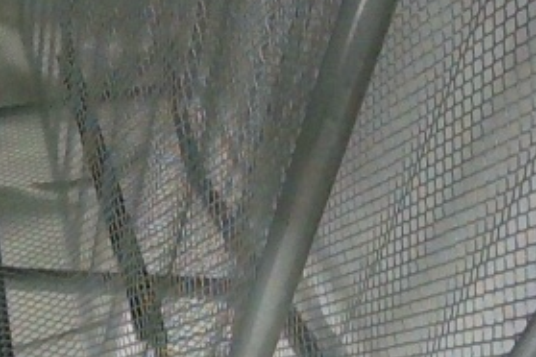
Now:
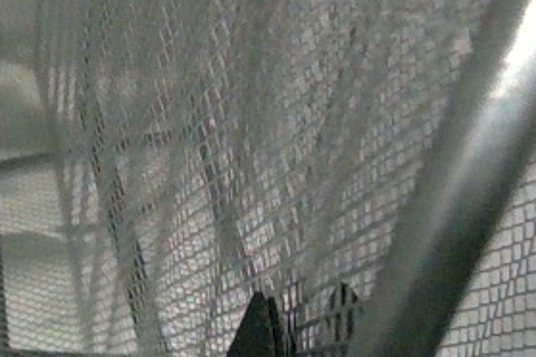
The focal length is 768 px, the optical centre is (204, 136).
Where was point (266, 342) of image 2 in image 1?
on the gripper
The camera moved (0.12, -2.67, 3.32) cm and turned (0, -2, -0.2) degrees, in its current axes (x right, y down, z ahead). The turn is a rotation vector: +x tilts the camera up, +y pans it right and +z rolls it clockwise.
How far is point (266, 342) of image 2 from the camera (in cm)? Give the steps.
Same point in image 1: it moves with the camera, so can't triangulate
Estimated depth ≈ 8.1 cm
